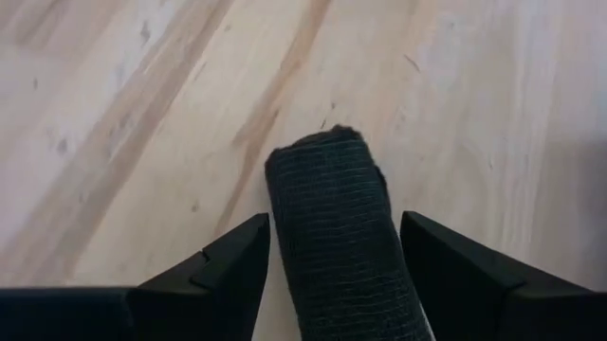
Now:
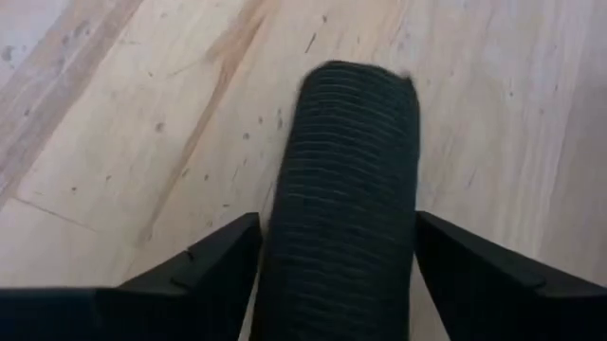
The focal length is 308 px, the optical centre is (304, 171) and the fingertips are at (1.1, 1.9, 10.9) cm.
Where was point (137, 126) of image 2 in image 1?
[175, 209]
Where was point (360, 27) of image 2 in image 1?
[363, 113]
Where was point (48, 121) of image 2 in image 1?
[99, 209]
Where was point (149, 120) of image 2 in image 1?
[186, 203]
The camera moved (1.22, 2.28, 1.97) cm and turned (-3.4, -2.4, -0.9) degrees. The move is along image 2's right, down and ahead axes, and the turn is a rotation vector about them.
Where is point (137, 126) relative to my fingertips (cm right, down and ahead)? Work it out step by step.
In image 1: (175, 209)
Lens distortion: small
With the camera's turn undone = (175, 209) rotated by (3.4, 2.4, 0.9) degrees = (190, 188)
Shift in y = 188 - 126 = 62 px
Pixels from centre = 188 - 171 = 17 px
Depth = (focal length * move down - pixels from centre * move ahead) / shift = (308 * 2.28 - 17 * 1.97) / 62 = (702.24 - 33.49) / 62 = 668.75 / 62 = 10.8 cm
Right of the camera = (x - centre x) * depth / focal length = (137 - 304) * 10.8 / 308 = -5.9 cm
Down from the camera = (y - centre y) * depth / focal length = (126 - 171) * 10.8 / 308 = -1.6 cm
Offset = (right, down, depth) - fingertips = (-5.9, -1.6, 10.8) - (1.1, 1.9, 10.9) = (-7.0, -3.5, -0.1) cm
Between the fingers? no
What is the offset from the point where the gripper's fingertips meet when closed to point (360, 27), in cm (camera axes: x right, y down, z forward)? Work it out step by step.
In image 1: (363, 113)
Lens distortion: small
With the camera's turn undone = (363, 113) rotated by (3.4, 2.4, 0.9) degrees = (378, 94)
Shift in y = 94 - 27 = 67 px
Pixels from centre = 94 - 171 = -77 px
Depth = (focal length * move down - pixels from centre * move ahead) / shift = (308 * 2.28 - (-77) * 1.97) / 67 = (702.24 - (-151.69)) / 67 = 853.93 / 67 = 12.7 cm
Right of the camera = (x - centre x) * depth / focal length = (360 - 304) * 12.7 / 308 = 2.3 cm
Down from the camera = (y - centre y) * depth / focal length = (27 - 171) * 12.7 / 308 = -5.9 cm
Offset = (right, down, depth) - fingertips = (2.3, -5.9, 12.7) - (1.1, 1.9, 10.9) = (1.2, -7.8, 1.8) cm
Between the fingers? no
